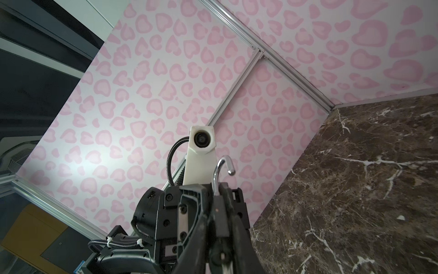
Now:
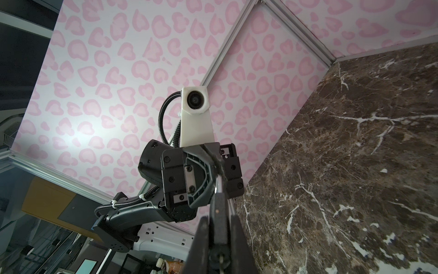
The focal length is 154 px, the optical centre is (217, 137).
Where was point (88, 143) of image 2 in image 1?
[93, 172]
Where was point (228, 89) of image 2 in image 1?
[234, 128]
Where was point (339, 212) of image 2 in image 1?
[358, 265]
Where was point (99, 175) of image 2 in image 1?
[96, 207]
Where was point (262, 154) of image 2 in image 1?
[267, 194]
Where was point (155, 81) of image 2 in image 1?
[166, 117]
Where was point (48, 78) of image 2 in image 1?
[70, 109]
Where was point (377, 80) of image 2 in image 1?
[377, 125]
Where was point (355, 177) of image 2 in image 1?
[371, 223]
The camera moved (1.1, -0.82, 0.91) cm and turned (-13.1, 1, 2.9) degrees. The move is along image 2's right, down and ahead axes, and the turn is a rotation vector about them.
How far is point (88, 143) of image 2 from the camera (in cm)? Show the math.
Same point in image 1: (93, 172)
Lens distortion: small
With the camera's turn undone = (93, 172) rotated by (13.1, -1, -2.9) degrees = (93, 143)
Parallax in x = 93 − 88 = 5 px, too small to triangulate
Depth ≈ 66.1 cm
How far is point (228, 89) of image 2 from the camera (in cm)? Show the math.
Same point in image 1: (234, 128)
Lens distortion: small
With the camera's turn undone = (234, 128) rotated by (13.1, -1, -2.9) degrees = (231, 91)
Parallax in x = 231 − 228 = 3 px, too small to triangulate
Depth ≈ 66.5 cm
